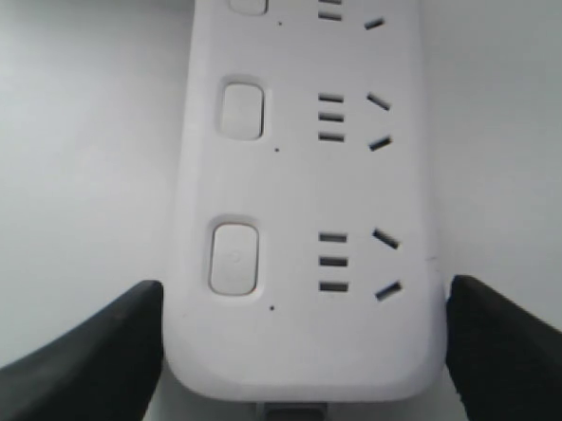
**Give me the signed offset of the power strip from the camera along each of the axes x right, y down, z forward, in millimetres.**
(1, 28, 113)

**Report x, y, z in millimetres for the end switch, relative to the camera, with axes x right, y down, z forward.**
(-17, 13, 116)

